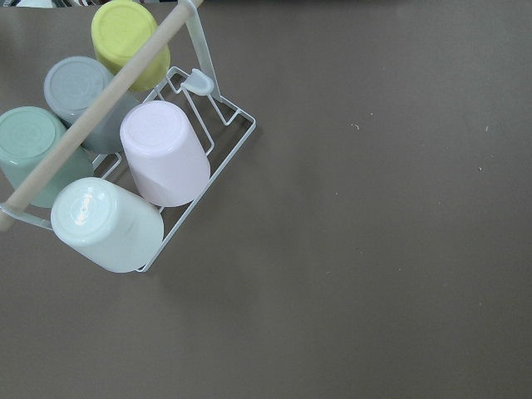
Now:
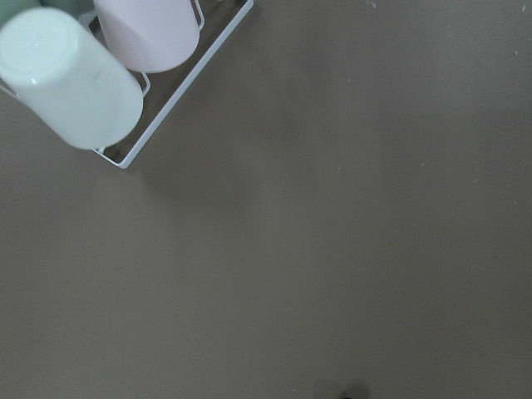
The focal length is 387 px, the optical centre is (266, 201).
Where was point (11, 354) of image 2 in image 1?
out of view
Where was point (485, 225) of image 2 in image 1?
[455, 323]
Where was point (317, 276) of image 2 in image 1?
[309, 369]
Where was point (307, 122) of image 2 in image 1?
[300, 230]
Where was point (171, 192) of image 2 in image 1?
[183, 293]
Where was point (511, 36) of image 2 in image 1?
[476, 153]
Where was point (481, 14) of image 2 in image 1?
[450, 135]
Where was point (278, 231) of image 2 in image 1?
[276, 328]
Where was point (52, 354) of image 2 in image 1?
out of view
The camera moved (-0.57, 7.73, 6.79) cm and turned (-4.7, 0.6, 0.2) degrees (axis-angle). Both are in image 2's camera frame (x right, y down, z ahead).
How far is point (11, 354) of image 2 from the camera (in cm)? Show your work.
Same point in image 1: out of view, so can't triangulate
Estimated depth ≈ 35.5 cm
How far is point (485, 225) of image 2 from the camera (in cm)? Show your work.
Same point in image 1: (455, 323)
Lens distortion: small
With the camera's turn undone = (455, 323) rotated by (4.7, -0.6, -0.2) degrees = (446, 288)
Parallax in y = 288 − 225 = 63 px
Pixels from centre = 288 − 201 = 87 px
Depth = (focal length × move down − pixels from centre × move ahead) / parallax = (387 × 7.73 − 87 × 6.79) / 63 = (2991.51 − 590.73) / 63 = 2400.78 / 63 = 38.1 cm
